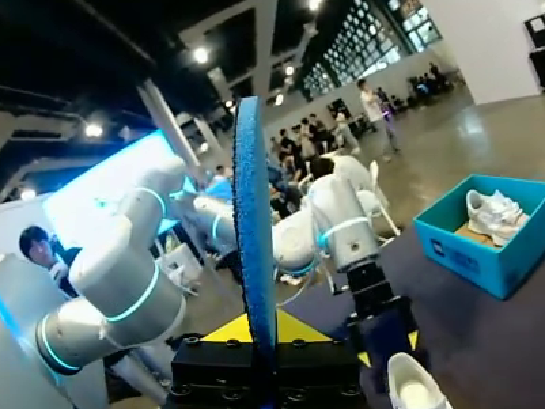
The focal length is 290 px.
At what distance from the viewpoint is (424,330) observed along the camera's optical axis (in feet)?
1.857

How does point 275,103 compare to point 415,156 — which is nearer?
point 415,156

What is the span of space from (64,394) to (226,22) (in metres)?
6.549

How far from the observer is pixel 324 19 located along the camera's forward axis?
21.537ft

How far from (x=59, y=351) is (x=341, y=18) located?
8.508m

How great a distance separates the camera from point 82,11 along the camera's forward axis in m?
2.971

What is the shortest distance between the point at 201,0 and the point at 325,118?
410.5 cm

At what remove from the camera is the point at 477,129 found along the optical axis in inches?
151.09

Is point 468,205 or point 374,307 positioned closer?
point 374,307

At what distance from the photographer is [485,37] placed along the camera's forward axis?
3583 millimetres

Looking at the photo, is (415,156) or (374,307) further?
(415,156)

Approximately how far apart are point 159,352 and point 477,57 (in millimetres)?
6774

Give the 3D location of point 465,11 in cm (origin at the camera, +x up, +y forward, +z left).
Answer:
(375.1, 363.7, -376.7)

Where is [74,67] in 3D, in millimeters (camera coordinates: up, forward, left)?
(2510, 3829, 3590)

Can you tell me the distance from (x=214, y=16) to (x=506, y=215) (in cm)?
614.6

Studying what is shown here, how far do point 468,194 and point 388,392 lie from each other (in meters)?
0.626

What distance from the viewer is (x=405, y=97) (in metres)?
6.791

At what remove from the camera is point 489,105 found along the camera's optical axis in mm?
4449

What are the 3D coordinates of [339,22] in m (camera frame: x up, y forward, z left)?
(5.032, 6.603, -1.857)

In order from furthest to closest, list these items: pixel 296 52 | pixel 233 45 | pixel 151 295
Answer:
1. pixel 296 52
2. pixel 233 45
3. pixel 151 295

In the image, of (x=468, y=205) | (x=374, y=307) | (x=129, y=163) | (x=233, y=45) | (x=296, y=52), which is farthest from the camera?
(x=296, y=52)

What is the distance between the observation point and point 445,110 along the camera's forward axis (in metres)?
5.595

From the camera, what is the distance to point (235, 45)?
617.1 cm
